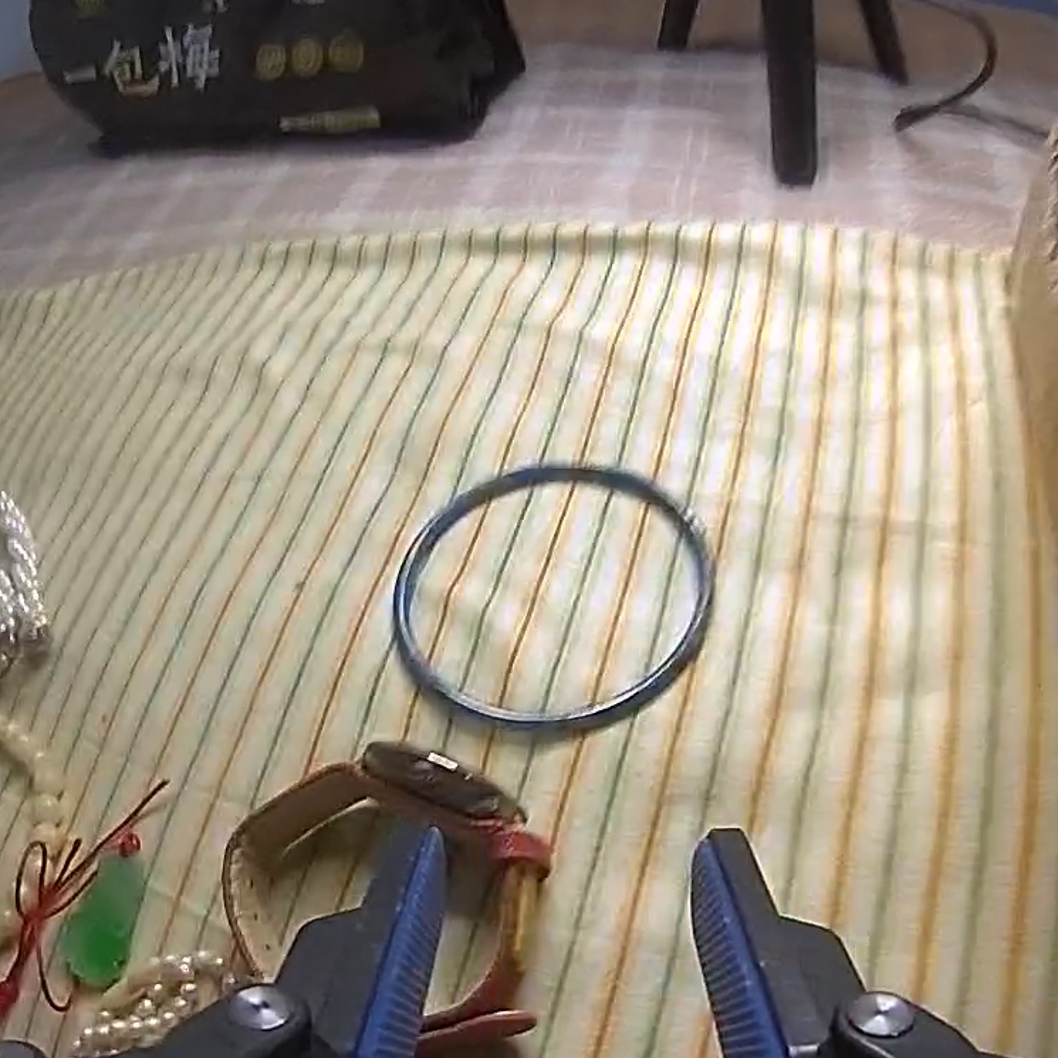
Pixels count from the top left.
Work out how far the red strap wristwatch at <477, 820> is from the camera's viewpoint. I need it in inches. About 5.9 in from the camera.
